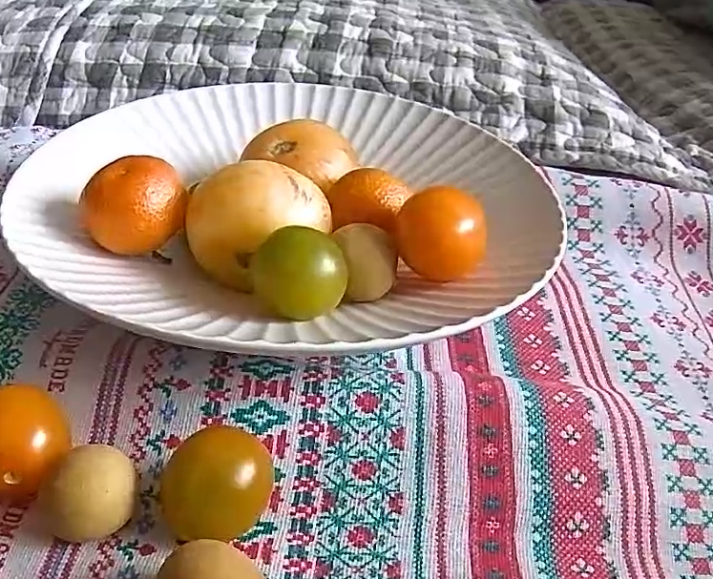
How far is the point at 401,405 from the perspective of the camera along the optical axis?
0.695ft

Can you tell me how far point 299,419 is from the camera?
207mm

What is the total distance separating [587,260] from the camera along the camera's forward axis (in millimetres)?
312

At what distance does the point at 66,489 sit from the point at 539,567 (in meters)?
0.13

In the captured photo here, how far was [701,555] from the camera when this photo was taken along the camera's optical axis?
187 mm

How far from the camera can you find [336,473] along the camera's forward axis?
0.20m

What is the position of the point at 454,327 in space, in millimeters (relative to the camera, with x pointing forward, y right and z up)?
(195, 27, -10)

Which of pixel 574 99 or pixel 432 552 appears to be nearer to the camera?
pixel 432 552

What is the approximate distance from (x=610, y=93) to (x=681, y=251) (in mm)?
128

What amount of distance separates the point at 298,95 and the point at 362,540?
0.777 feet

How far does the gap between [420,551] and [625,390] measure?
107 mm

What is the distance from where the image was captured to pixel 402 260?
25.2cm

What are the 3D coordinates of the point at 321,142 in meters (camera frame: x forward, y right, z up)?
(0.282, -0.013, 0.059)

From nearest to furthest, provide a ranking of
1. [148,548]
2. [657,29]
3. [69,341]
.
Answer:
[148,548]
[69,341]
[657,29]

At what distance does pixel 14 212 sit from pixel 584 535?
21.7 centimetres

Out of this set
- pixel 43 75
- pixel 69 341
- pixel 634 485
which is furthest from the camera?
pixel 43 75

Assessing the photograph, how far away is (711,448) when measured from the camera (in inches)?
8.40

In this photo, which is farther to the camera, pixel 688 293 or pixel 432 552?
pixel 688 293

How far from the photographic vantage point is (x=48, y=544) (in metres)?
0.17

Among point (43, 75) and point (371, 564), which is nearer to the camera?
point (371, 564)

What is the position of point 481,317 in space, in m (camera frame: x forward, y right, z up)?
(0.201, 0.036, -0.007)

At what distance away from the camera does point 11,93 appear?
0.37 metres

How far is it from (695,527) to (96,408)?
0.19 m
